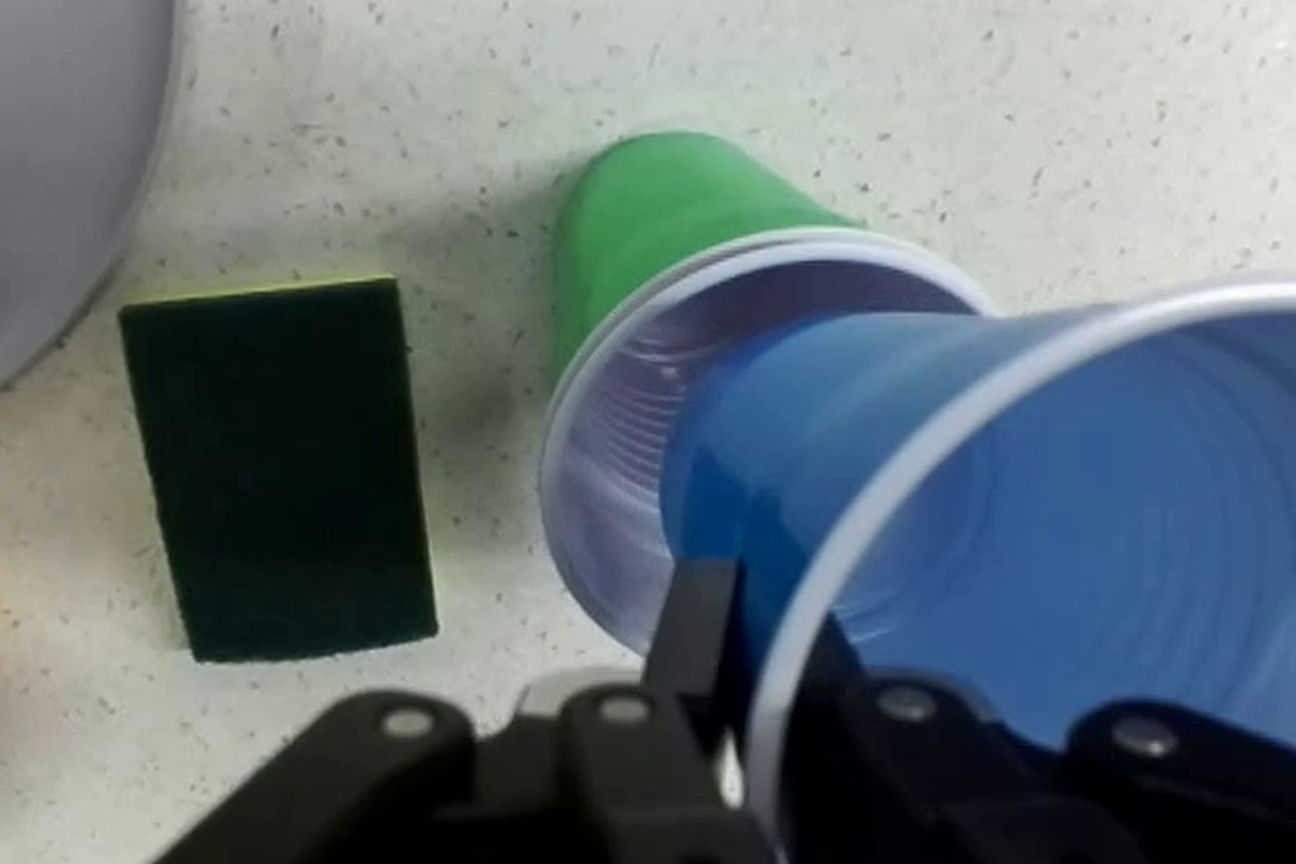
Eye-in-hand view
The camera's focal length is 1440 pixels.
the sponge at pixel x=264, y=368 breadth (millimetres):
69
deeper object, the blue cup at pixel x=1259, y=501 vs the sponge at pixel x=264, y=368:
sponge
